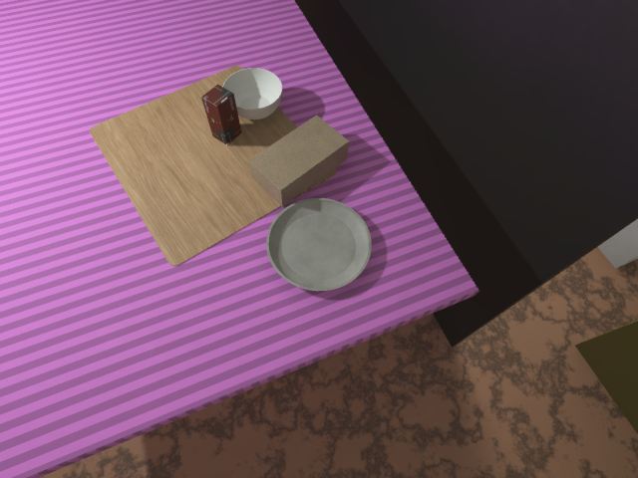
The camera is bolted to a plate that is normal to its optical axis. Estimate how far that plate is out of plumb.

62°

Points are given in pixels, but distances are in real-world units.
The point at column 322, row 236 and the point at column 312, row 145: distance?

17 cm

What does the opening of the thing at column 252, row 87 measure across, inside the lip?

12 cm

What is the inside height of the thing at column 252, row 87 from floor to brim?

5 cm

